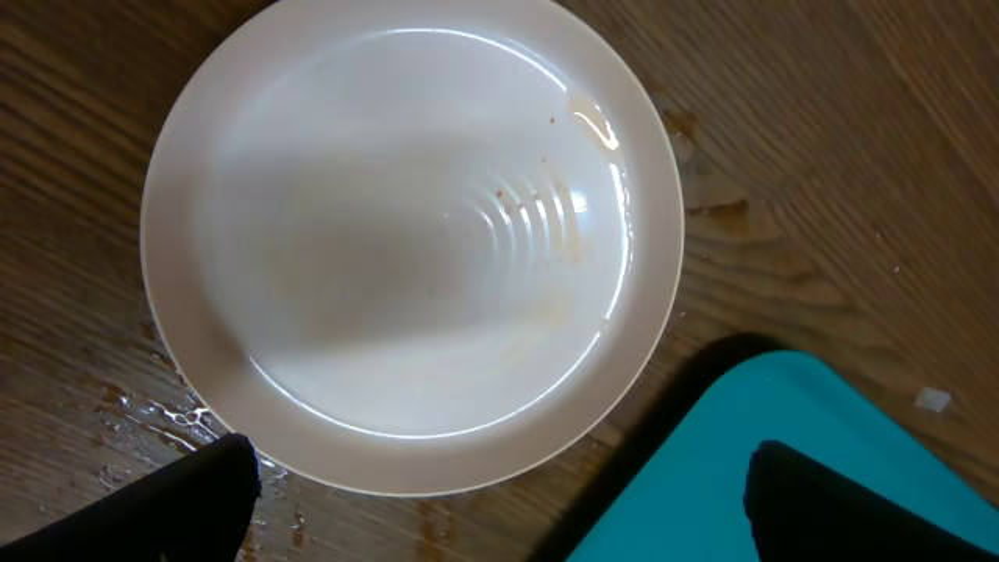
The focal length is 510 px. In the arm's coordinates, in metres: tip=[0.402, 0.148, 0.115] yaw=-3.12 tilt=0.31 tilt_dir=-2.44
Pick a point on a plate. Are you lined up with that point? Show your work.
Plate: pixel (414, 234)
Where the gripper would land: (431, 295)
Error right in the image ≈ -0.006 m
Error up in the image ≈ 0.025 m
Image right, in the arm's axes = (cos(yaw), sin(yaw)) = (cos(-3.12), sin(-3.12)) = (-1.000, -0.022)
Image up, in the arm's axes = (-sin(yaw), cos(yaw)) = (0.022, -1.000)
Move = error right · image right + error up · image up = -0.006 · (-1.000, -0.022) + 0.025 · (0.022, -1.000) = (0.007, -0.025) m
Target = tip + move = (0.402, 0.148) + (0.007, -0.025) = (0.409, 0.123) m
Distance to move = √(0.007² + (-0.025)²) = 0.026 m
Lined up (within 0.02 m)? 0.026 ≥ 0.02, so no
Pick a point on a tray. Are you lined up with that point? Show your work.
Tray: pixel (734, 430)
Where the gripper would land: (431, 295)
Error right in the image ≈ 0.156 m
Error up in the image ≈ -0.084 m
Image right, in the arm's axes = (cos(yaw), sin(yaw)) = (cos(-3.12), sin(-3.12)) = (-1.000, -0.022)
Image up, in the arm's axes = (-sin(yaw), cos(yaw)) = (0.022, -1.000)
Move = error right · image right + error up · image up = 0.156 · (-1.000, -0.022) + (-0.084) · (0.022, -1.000) = (-0.158, 0.081) m
Target = tip + move = (0.402, 0.148) + (-0.158, 0.081) = (0.244, 0.229) m
Distance to move = √((-0.158)² + 0.081²) = 0.178 m
Lined up (within 0.02 m)? 0.178 ≥ 0.02, so no
